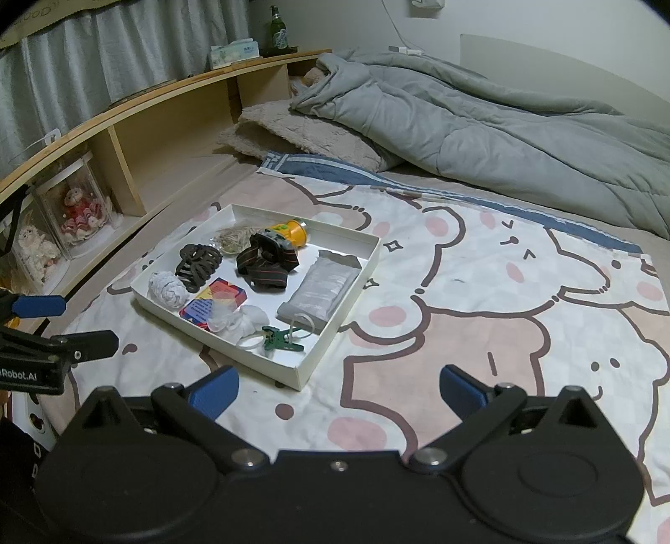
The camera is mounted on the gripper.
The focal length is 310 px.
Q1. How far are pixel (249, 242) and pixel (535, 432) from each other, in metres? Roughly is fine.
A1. about 0.54 m

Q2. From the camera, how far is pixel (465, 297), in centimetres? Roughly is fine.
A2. about 44 cm

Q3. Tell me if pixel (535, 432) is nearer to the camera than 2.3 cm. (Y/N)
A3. N

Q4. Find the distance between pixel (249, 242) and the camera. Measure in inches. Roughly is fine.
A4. about 21 in

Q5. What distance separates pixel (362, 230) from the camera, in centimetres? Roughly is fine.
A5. about 58 cm

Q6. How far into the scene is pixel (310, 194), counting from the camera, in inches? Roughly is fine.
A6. about 27 in

